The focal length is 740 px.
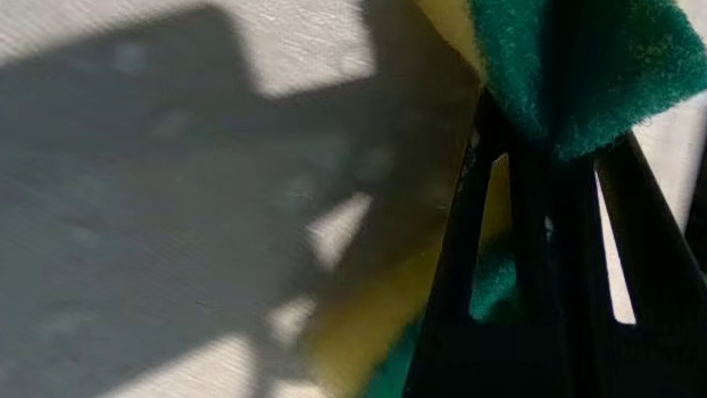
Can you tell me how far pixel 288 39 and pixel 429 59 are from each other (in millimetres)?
27

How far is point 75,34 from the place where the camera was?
0.12 meters

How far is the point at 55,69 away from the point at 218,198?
0.04m

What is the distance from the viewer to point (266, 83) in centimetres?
13.6

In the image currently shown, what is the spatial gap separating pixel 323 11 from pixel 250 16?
1.2 centimetres

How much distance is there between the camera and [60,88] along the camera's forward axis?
12.8 centimetres

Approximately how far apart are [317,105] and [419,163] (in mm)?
27

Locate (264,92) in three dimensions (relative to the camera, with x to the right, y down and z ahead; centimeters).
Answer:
(-1.5, -1.9, 13.8)

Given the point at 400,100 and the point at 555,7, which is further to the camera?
the point at 400,100

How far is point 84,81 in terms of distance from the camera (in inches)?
5.04

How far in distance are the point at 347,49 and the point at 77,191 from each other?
5.3cm

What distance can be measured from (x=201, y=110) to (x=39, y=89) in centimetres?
2.5

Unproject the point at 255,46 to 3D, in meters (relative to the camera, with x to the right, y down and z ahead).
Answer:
(-0.016, -0.027, 0.132)

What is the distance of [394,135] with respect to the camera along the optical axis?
150 mm

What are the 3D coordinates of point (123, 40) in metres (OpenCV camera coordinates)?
(-0.036, -0.026, 0.125)

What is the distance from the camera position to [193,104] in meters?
0.14

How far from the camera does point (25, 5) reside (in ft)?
0.39

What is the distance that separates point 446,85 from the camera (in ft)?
0.48

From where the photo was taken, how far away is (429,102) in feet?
0.48
